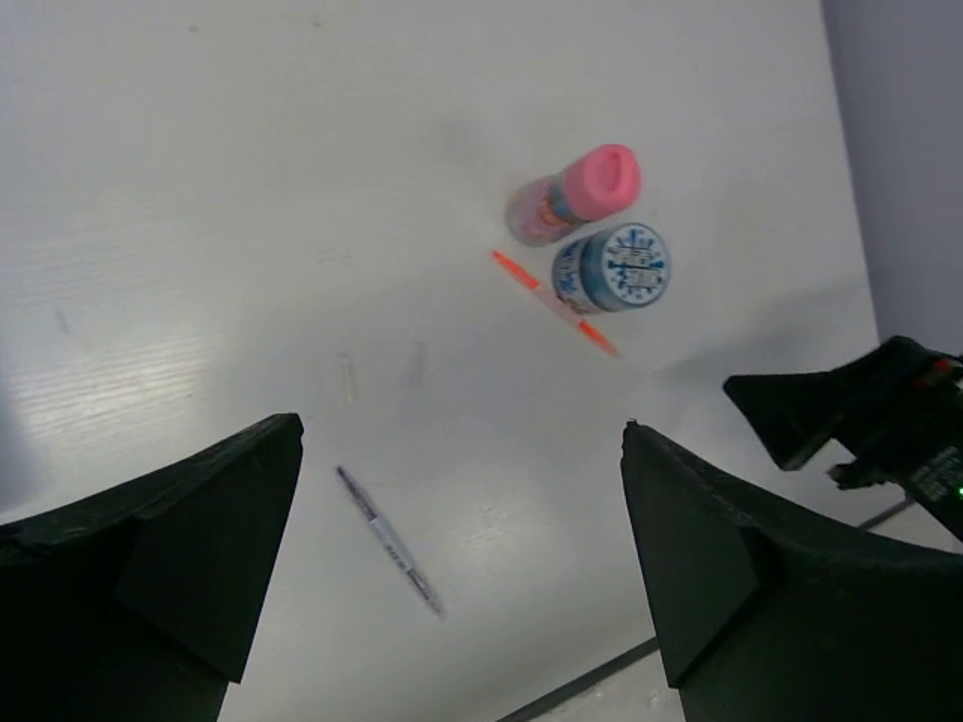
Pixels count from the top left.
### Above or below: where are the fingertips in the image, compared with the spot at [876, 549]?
above

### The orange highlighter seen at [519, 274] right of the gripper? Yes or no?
yes

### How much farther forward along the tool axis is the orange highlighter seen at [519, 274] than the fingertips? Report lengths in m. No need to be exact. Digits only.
0.28

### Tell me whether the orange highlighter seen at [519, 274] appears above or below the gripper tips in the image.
above

